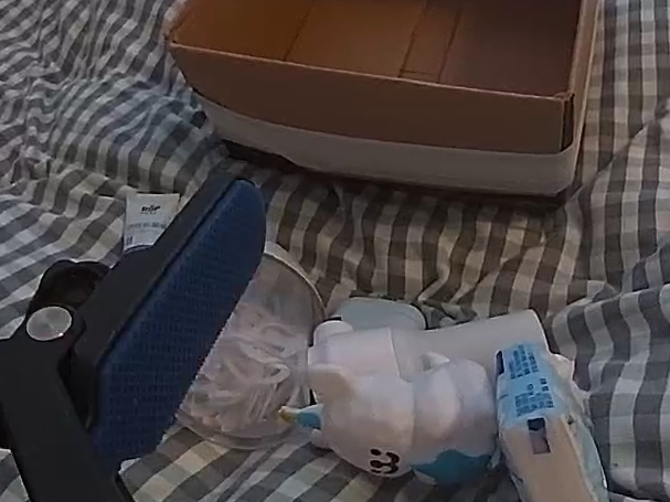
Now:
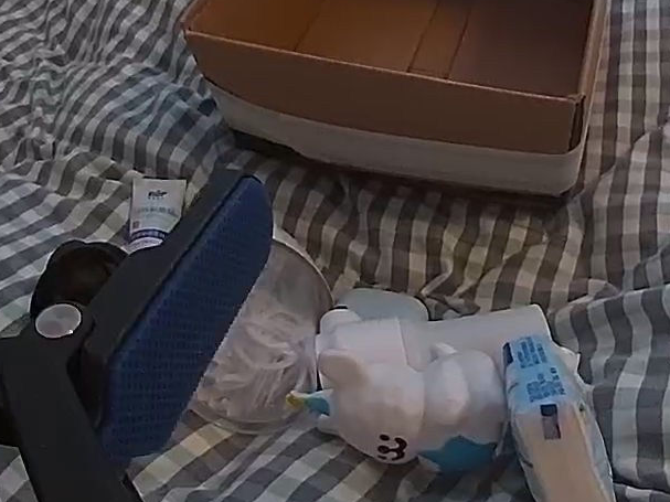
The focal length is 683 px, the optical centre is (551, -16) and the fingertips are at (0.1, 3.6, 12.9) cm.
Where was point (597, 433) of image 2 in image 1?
[590, 444]
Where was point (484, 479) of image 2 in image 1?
[479, 491]
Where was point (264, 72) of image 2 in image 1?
[251, 81]
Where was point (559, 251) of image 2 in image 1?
[557, 252]
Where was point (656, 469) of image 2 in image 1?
[654, 478]
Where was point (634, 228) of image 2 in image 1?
[632, 227]
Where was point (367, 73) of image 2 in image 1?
[353, 79]
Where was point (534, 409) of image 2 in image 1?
[521, 423]
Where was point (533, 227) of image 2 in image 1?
[531, 229]
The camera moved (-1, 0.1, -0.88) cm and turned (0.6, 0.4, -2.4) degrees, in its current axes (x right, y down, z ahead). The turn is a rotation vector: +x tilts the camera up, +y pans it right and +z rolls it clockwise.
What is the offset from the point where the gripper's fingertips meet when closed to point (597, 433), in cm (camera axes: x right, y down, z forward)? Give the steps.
Match in image 1: (590, 444)
Lens distortion: too large to triangulate
Estimated depth ~ 18.3 cm
Right of the camera ~ 1.5 cm
Down from the camera ~ 14.3 cm
Offset = (right, down, depth) - fingertips = (1.5, 14.3, 18.3) - (0.1, 3.6, 12.9) = (1.4, 10.7, 5.4) cm
Would the fingertips close on that exact spot? no
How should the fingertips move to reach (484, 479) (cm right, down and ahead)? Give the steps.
Match in image 1: (479, 491)
Lens distortion: too large to triangulate
Estimated depth ~ 19.7 cm
Right of the camera ~ -2.4 cm
Down from the camera ~ 17.8 cm
Offset = (right, down, depth) - fingertips = (-2.4, 17.8, 19.7) - (0.1, 3.6, 12.9) = (-2.5, 14.2, 6.8) cm
Would the fingertips close on that exact spot? no
